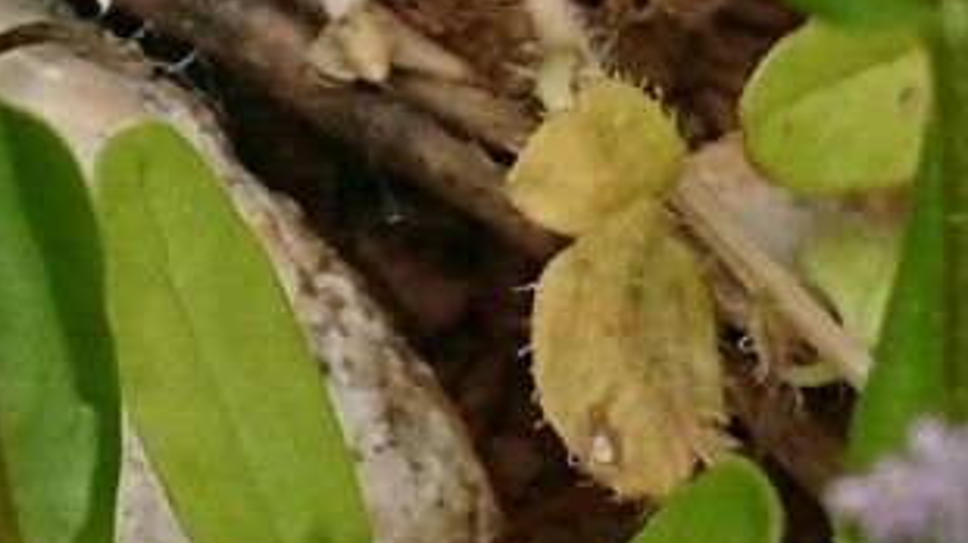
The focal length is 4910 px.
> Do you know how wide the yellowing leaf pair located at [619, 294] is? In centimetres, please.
roughly 0.9 centimetres
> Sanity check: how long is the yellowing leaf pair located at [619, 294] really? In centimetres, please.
roughly 2.2 centimetres
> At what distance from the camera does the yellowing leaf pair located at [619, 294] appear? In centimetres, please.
roughly 26.1 centimetres
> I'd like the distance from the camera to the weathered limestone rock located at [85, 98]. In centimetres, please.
roughly 27.0 centimetres
